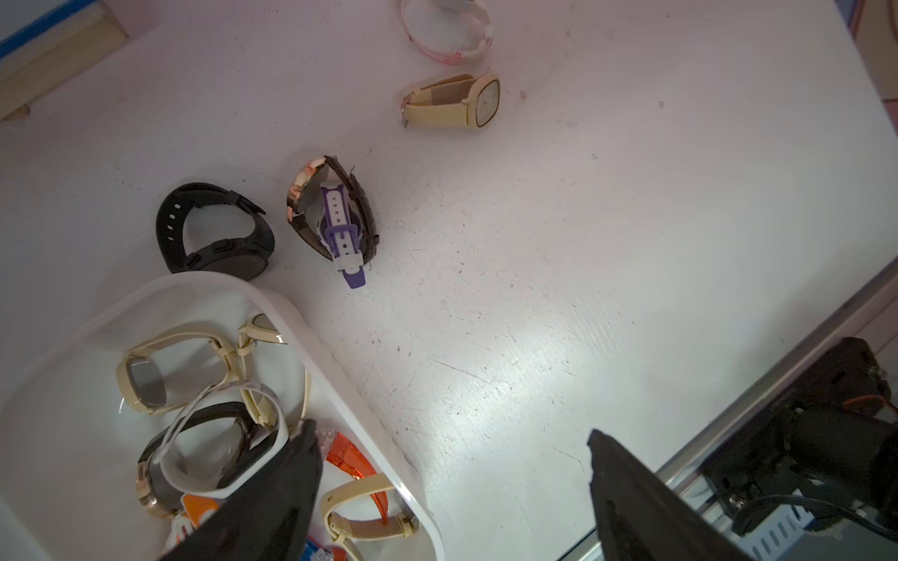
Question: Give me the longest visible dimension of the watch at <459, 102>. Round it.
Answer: ~0.07 m

